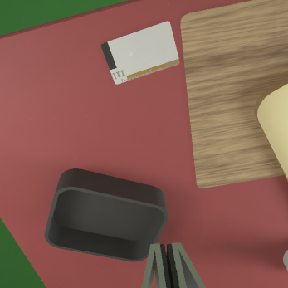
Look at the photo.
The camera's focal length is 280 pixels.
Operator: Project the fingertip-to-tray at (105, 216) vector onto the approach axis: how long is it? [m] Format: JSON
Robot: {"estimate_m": 0.261}
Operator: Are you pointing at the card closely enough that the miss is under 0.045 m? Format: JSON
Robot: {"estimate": true}
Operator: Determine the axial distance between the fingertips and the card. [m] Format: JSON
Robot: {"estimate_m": 0.261}
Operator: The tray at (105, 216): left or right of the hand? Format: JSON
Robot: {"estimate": "left"}
